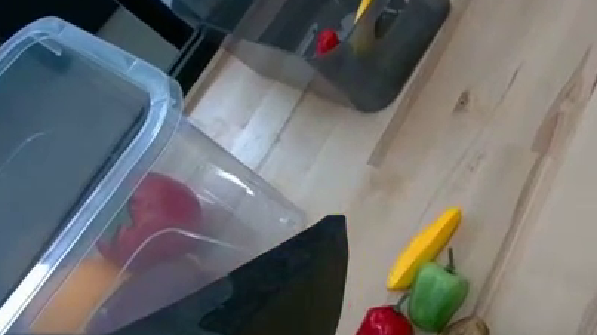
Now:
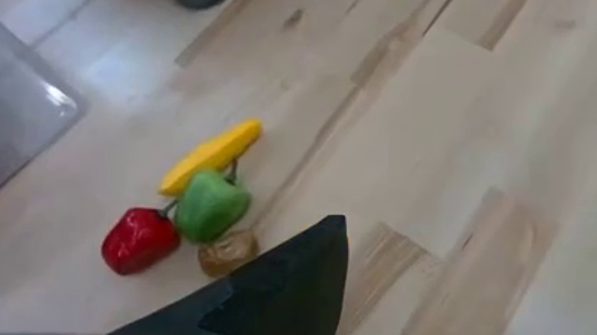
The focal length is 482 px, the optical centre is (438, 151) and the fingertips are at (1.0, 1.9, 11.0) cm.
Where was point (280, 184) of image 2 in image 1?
[491, 265]
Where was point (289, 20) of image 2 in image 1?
[458, 103]
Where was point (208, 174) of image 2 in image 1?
[430, 267]
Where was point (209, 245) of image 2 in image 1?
[445, 334]
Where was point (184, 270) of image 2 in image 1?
out of view
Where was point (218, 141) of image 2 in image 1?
[428, 233]
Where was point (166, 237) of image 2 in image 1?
[404, 331]
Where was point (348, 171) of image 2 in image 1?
[554, 242]
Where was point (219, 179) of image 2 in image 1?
[441, 270]
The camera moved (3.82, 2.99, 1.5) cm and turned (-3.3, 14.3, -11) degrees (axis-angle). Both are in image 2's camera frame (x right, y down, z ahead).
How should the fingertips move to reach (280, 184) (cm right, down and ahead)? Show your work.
Match in image 1: (491, 265)
Lens distortion: small
Without the rotation = (491, 265) rotated by (3.3, -14.3, 11) degrees = (351, 233)
Disparity in x = 351 - 280 = 71 px
Pixels from centre = 351 - 438 = -87 px
Depth = (focal length · move right - pixels from centre · move ahead) / disparity = (482 · 3.82 - (-87) · 1.5) / 71 = (1841.24 - (-130.5)) / 71 = 1971.74 / 71 = 27.8 cm
Right of the camera = (x - centre x) · depth / focal length = (280 - 438) · 27.8 / 482 = -9.1 cm
Down from the camera = (y - centre y) · depth / focal length = (184 - 151) · 27.8 / 482 = 1.9 cm
From the fingertips = (right, down, depth) - fingertips = (-9.1, 1.9, 27.8) - (1.0, 1.9, 11.0) = (-10.1, 0.0, 16.8) cm
Would closing now pinch that exact spot? no
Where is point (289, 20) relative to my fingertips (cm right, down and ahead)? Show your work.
Match in image 1: (458, 103)
Lens distortion: small
Without the rotation = (458, 103) rotated by (3.3, -14.3, 11) degrees = (349, 67)
Disparity in x = 349 - 289 = 60 px
Pixels from centre = 349 - 438 = -89 px
Depth = (focal length · move right - pixels from centre · move ahead) / disparity = (482 · 3.82 - (-89) · 1.5) / 60 = (1841.24 - (-133.5)) / 60 = 1974.74 / 60 = 32.9 cm
Right of the camera = (x - centre x) · depth / focal length = (289 - 438) · 32.9 / 482 = -10.2 cm
Down from the camera = (y - centre y) · depth / focal length = (20 - 151) · 32.9 / 482 = -8.9 cm
From the fingertips = (right, down, depth) - fingertips = (-10.2, -8.9, 32.9) - (1.0, 1.9, 11.0) = (-11.2, -10.8, 21.9) cm
Would closing now pinch that exact spot? no
